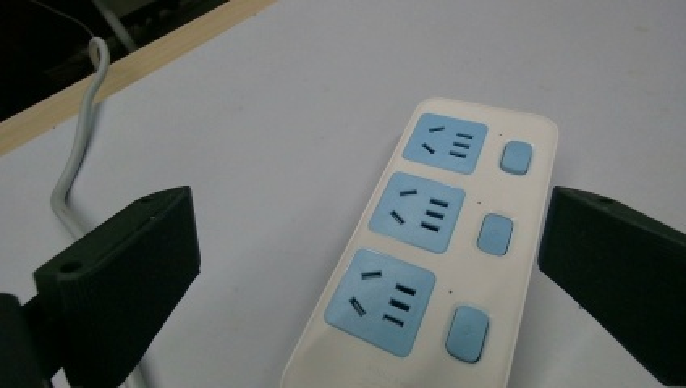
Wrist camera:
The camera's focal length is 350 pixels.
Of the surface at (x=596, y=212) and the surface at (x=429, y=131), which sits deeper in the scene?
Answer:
the surface at (x=429, y=131)
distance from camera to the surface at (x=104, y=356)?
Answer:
roughly 60 mm
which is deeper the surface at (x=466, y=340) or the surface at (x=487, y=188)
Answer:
the surface at (x=487, y=188)
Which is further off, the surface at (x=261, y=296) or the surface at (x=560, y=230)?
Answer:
the surface at (x=261, y=296)
